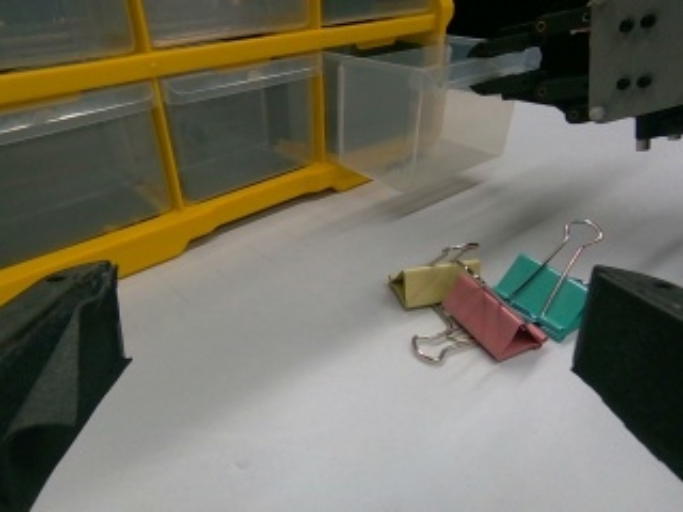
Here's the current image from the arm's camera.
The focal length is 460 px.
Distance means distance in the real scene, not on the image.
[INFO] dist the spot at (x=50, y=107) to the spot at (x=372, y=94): 189 millimeters
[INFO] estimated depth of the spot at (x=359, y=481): 162 millimeters
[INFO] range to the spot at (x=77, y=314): 73 millimeters
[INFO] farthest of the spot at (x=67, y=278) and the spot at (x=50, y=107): The spot at (x=50, y=107)
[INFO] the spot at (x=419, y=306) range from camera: 249 millimeters
